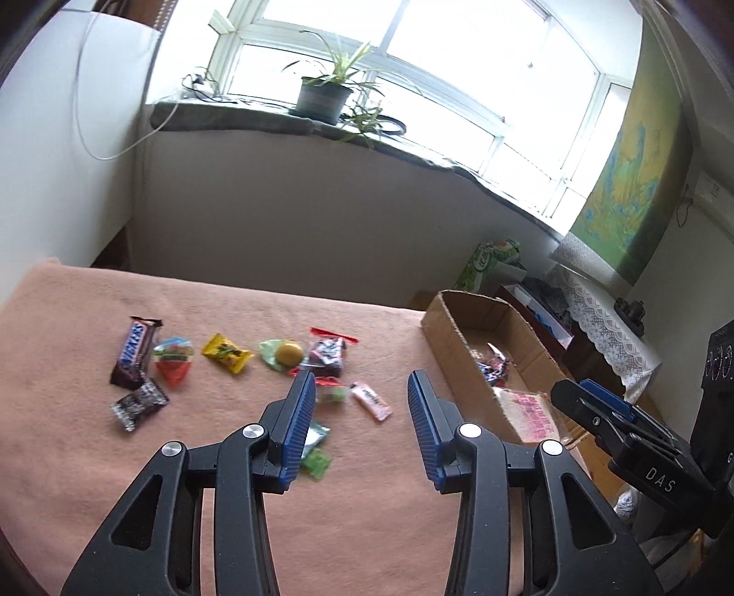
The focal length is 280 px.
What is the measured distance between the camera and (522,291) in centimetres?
89.7

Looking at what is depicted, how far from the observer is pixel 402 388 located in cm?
30.5

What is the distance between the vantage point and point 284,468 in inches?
2.74

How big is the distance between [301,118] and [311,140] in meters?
0.060

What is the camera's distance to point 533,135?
4.567 feet

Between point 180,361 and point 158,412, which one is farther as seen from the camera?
point 180,361

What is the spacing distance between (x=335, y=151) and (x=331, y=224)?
0.209 meters

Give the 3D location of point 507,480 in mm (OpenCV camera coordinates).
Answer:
(38, 45, 55)

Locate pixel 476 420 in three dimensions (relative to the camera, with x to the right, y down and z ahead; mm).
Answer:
(125, 125, 270)

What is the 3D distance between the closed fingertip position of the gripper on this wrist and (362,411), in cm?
15.2

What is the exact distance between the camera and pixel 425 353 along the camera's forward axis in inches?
14.35

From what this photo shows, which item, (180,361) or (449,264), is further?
(449,264)

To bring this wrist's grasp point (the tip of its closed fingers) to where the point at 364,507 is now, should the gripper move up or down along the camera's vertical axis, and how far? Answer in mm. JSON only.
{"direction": "down", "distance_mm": 129}

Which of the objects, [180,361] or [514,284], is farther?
[514,284]

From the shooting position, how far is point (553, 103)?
4.044ft

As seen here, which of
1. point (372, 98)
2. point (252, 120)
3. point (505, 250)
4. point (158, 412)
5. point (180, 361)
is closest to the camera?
point (158, 412)

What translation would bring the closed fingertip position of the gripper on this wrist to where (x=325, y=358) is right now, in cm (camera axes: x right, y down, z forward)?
(-3.4, 1.6, 13.2)

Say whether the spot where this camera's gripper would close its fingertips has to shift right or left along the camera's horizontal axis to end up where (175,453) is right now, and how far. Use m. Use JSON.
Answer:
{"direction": "left", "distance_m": 0.056}

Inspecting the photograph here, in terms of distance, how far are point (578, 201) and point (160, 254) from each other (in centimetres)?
249.3

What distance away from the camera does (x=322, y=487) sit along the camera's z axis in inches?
7.50

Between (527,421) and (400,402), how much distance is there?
14.9cm

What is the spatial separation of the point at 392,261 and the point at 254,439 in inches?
33.62

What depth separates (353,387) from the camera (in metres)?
0.282

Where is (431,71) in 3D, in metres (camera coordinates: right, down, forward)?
(0.375, -1.258, 1.099)

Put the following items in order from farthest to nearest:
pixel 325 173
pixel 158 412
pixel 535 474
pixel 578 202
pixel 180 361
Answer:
pixel 578 202, pixel 325 173, pixel 180 361, pixel 158 412, pixel 535 474

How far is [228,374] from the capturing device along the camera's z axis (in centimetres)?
24.0

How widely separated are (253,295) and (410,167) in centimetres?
58.0
